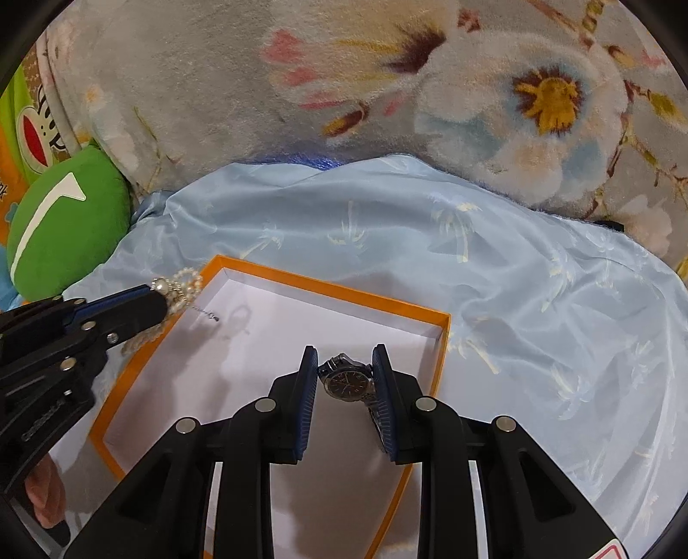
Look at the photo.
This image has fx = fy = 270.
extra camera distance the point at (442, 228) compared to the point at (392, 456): 121 millimeters
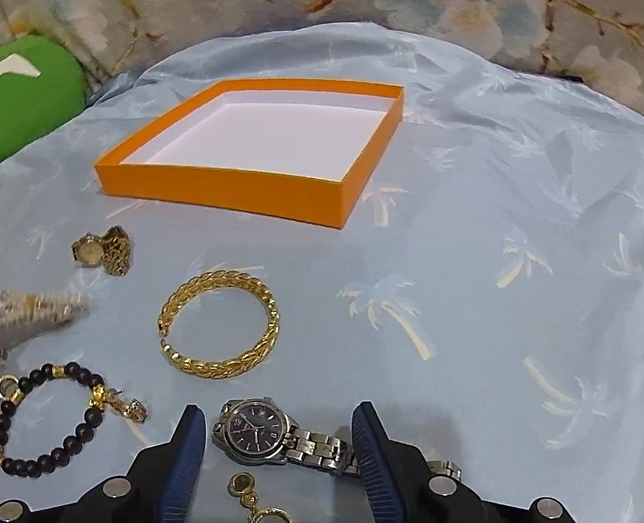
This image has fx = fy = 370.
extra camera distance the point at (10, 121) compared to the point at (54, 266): 200 millimeters
